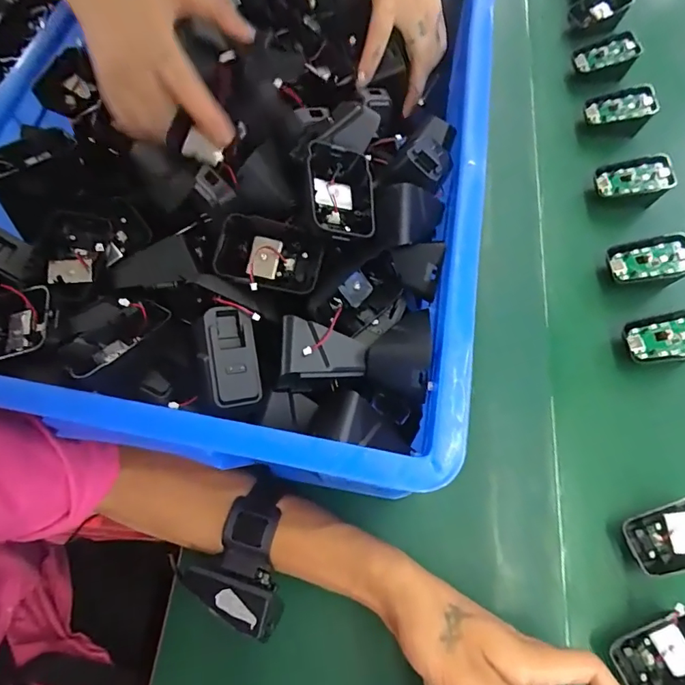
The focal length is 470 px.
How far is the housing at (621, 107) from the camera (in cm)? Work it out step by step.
Edges: (585, 124), (659, 104)
Actual span ~ 8.8 cm
Span in pixels = sqrt((659 - 585)**2 + (124 - 104)**2) = 77 px
Depth = focal length * actual span / span in pixels = 470 * 8.8 / 77 = 53.7 cm
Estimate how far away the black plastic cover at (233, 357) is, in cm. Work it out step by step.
Edges: (224, 306), (239, 406)
Actual span ~ 6.3 cm
Span in pixels = sqrt((239 - 224)**2 + (406 - 306)**2) = 101 px
Depth = focal length * actual span / span in pixels = 470 * 6.3 / 101 = 29.3 cm
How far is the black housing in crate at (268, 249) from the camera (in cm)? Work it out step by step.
Edges: (217, 240), (321, 267)
Actual span ~ 7.4 cm
Span in pixels = sqrt((321 - 217)**2 + (267 - 240)**2) = 107 px
Depth = focal length * actual span / span in pixels = 470 * 7.4 / 107 = 32.5 cm
